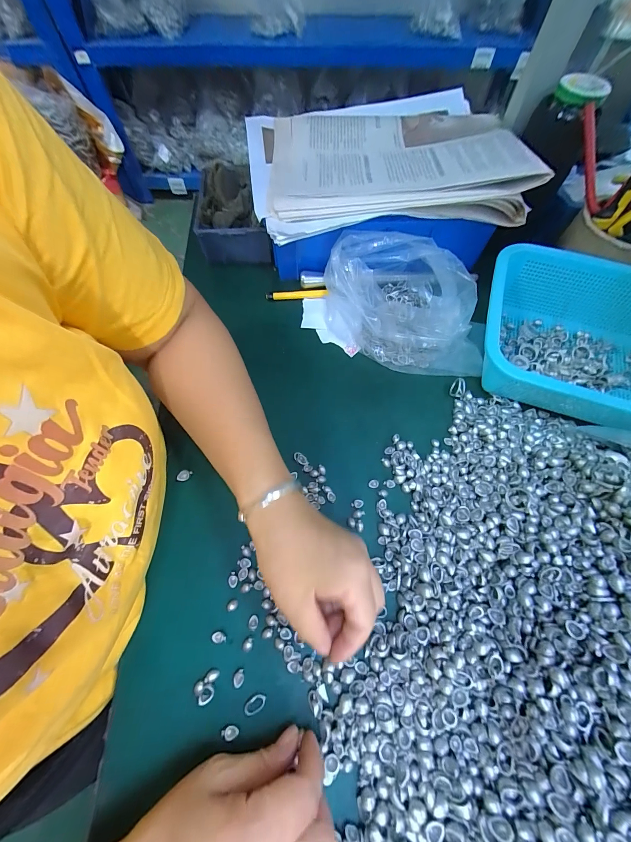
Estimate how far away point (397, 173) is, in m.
0.34
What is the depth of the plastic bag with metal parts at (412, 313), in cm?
35.2
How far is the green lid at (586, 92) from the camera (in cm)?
30.7
